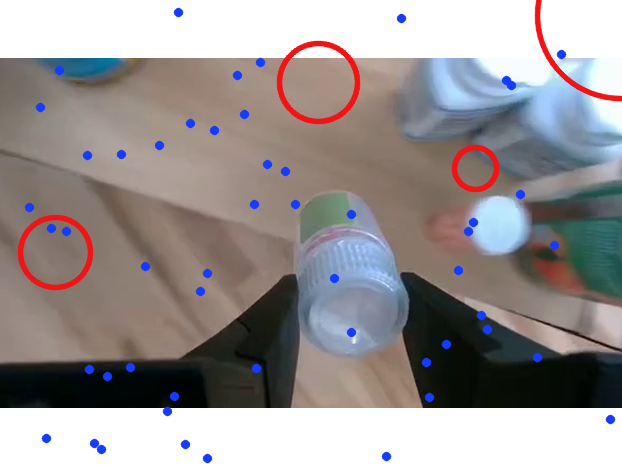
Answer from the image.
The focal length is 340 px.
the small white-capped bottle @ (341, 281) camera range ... 0.088 metres
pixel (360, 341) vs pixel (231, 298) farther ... Pixel (231, 298)
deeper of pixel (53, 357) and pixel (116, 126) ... Pixel (53, 357)
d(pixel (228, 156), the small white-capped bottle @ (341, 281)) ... 0.150 metres
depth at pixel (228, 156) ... 0.212 metres
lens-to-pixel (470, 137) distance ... 0.219 metres
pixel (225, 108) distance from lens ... 0.212 metres
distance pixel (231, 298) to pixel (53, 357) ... 0.186 metres
